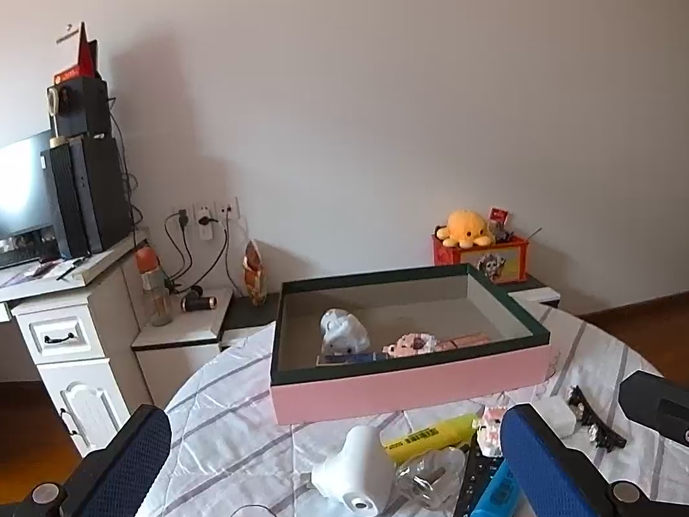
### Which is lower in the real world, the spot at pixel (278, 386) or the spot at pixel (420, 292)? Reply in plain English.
Of the spot at pixel (278, 386) and the spot at pixel (420, 292), the spot at pixel (420, 292) is lower.

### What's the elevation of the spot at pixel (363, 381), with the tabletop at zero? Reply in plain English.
The spot at pixel (363, 381) is 3.6 centimeters above the tabletop.

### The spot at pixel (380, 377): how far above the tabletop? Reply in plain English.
The spot at pixel (380, 377) is 3.8 centimeters above the tabletop.

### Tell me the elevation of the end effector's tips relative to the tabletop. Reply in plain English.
The tool tip's height over the tabletop is 16.2 centimeters.

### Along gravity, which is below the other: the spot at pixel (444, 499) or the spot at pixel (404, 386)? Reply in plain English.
The one that's lower is the spot at pixel (444, 499).

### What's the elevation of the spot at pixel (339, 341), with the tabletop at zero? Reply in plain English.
The spot at pixel (339, 341) is 3.1 centimeters above the tabletop.

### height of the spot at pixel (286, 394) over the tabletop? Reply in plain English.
The spot at pixel (286, 394) is 3.2 centimeters above the tabletop.

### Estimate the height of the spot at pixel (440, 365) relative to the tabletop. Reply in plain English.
Relative to the tabletop, the height of the spot at pixel (440, 365) is 4.1 centimeters.

